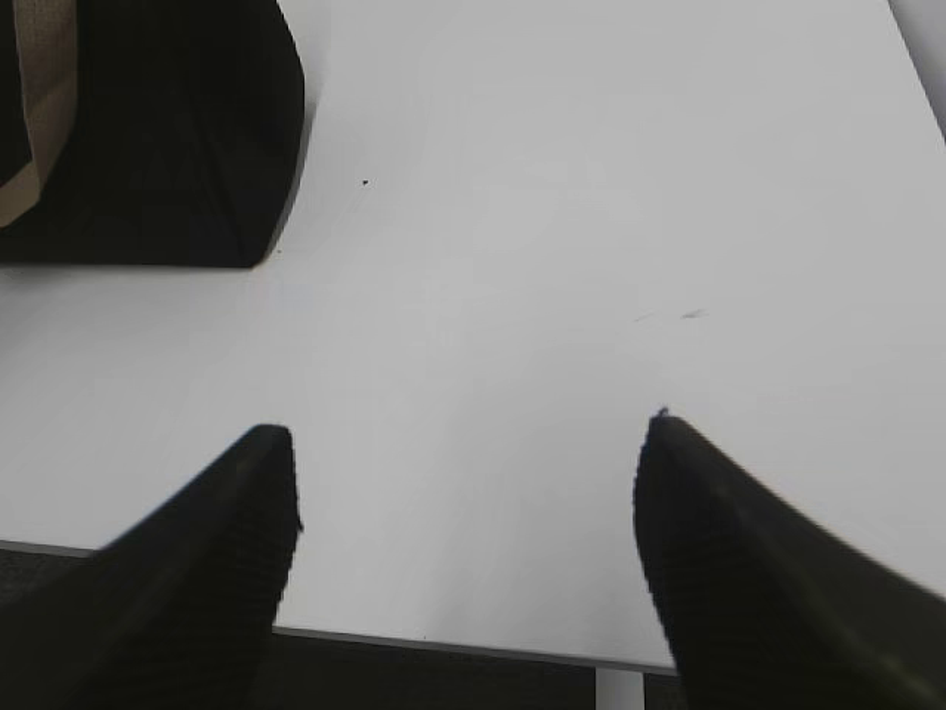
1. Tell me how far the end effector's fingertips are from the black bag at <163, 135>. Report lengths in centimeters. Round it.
about 31cm
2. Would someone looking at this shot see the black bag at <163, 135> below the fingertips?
no
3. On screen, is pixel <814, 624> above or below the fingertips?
below
